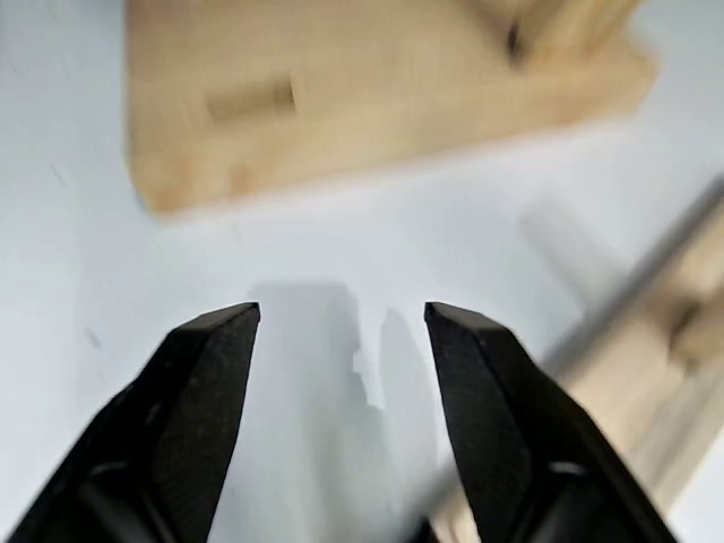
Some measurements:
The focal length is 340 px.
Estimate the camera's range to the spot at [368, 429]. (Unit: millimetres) 124 millimetres
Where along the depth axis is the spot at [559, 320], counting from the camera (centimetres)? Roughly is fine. 14 centimetres
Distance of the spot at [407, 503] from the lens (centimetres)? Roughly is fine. 11 centimetres
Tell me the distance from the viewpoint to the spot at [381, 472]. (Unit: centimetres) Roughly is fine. 12 centimetres
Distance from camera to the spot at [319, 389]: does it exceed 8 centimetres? Yes
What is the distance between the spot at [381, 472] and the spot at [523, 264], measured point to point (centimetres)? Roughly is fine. 11 centimetres
